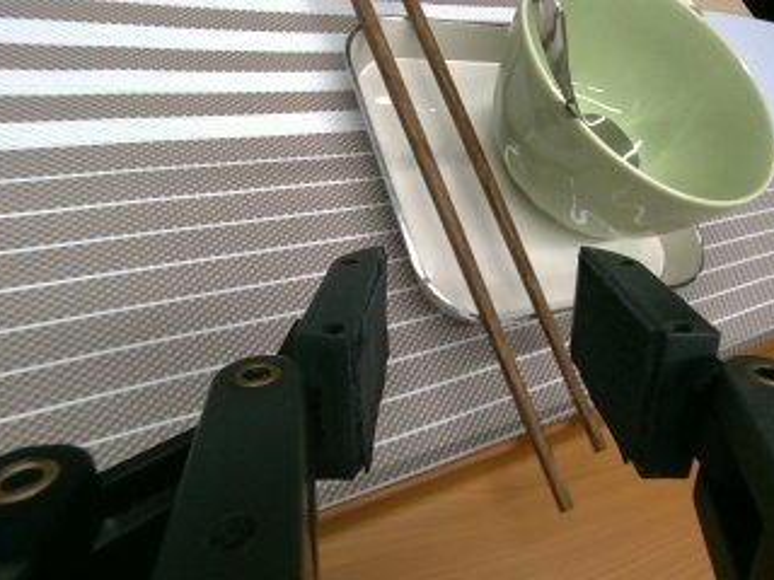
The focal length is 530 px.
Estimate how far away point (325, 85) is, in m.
0.228
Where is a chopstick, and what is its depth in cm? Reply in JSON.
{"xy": [501, 341], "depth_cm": 17.9}
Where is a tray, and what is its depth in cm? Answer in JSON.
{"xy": [671, 252], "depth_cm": 25.4}
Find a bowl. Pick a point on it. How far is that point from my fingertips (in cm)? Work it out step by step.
Where the fingertips would meet: at (494, 299), depth: about 11.2 cm
Bowl: at (663, 78), depth: about 25.0 cm
Ahead = object depth - fingertip depth = 25.0 - 11.2 = 13.8 cm
Right of the fingertips: about 9.4 cm
Down from the fingertips: about -10.3 cm
Straight-line distance = sqrt(ahead^2 + right^2 + down^2) = sqrt(13.8^2 + 9.4^2 + (-10.3)^2) = 19.6 cm
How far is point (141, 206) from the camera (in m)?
0.171
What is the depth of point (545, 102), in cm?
17.7
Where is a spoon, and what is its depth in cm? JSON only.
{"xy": [552, 47], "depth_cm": 18.1}
